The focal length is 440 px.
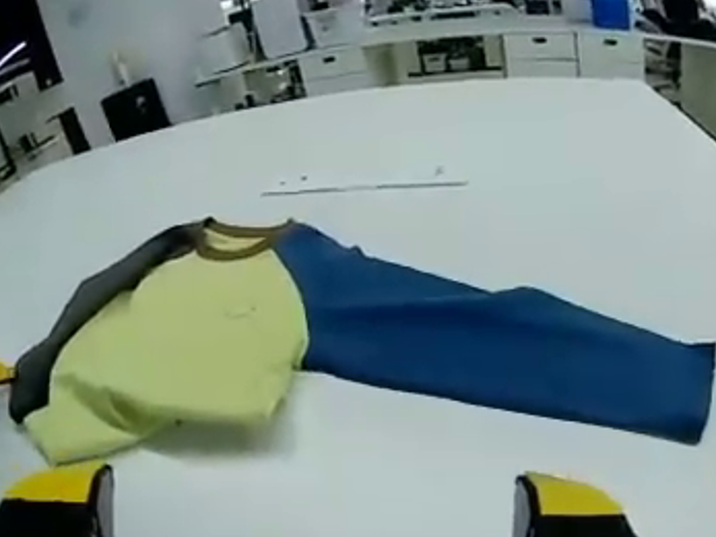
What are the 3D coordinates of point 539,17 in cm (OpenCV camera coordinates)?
(128.1, -168.4, 242.2)

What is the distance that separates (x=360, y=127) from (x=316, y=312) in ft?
1.780

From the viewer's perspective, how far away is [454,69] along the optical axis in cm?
447.7

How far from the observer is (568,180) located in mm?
494

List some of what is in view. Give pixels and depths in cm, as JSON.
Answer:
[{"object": "thin pale strip", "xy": [362, 182], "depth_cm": 58.6}, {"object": "white table", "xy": [593, 153], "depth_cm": 54.5}, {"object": "blue sleeve", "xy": [512, 352], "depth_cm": 29.6}, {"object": "brown collar", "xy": [236, 238], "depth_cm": 51.1}]

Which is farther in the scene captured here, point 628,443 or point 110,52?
point 110,52

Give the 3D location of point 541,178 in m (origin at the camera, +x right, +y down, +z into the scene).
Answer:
(0.233, -0.112, 0.507)

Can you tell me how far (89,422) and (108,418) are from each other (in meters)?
0.020

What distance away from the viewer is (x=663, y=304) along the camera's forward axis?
297 mm

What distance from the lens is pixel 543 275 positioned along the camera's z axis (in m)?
0.360

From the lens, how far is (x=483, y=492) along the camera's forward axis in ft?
0.707

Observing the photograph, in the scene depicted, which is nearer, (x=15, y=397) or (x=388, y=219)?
(x=15, y=397)

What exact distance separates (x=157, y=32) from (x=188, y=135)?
198.1 centimetres

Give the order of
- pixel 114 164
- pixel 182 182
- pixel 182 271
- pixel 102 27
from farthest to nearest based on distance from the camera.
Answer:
pixel 102 27 → pixel 114 164 → pixel 182 182 → pixel 182 271

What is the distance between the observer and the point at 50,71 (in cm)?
253.3

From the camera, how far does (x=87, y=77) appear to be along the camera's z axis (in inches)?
98.73

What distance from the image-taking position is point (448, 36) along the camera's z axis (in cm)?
212.1

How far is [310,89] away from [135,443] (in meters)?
2.396
